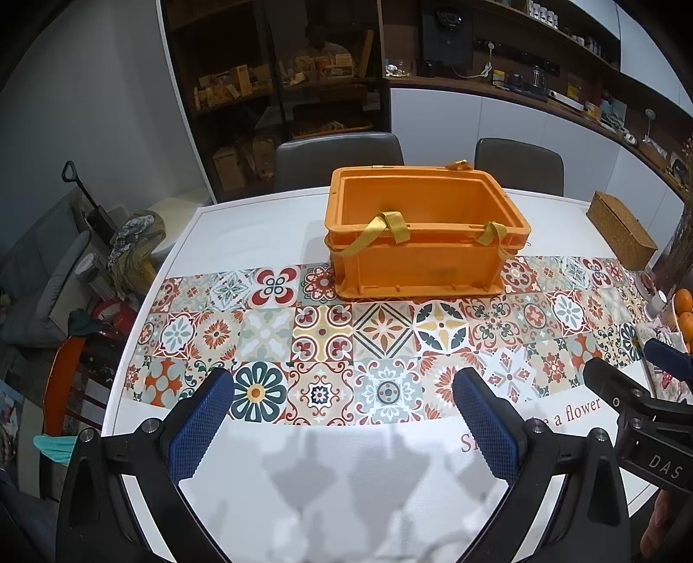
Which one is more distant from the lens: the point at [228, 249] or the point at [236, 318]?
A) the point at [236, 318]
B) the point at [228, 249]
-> B
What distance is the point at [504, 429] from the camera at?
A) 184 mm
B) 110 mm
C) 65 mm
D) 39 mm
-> C
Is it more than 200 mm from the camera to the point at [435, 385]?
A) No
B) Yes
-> B
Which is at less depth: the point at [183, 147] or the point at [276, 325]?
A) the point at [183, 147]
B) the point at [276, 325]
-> B
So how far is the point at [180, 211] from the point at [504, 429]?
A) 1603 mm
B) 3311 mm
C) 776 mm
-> A
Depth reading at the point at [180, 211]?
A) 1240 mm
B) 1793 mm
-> A
